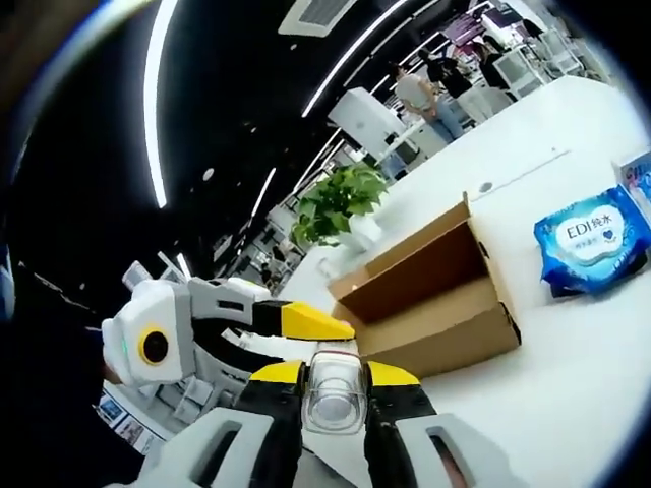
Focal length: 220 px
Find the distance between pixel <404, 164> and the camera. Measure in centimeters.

405.2 cm

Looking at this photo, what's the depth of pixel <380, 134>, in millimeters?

4666 mm

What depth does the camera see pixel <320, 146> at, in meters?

5.313 m

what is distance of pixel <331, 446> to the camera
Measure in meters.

0.255 m

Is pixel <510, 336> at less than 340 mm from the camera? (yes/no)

Yes

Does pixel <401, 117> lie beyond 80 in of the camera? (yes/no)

Yes

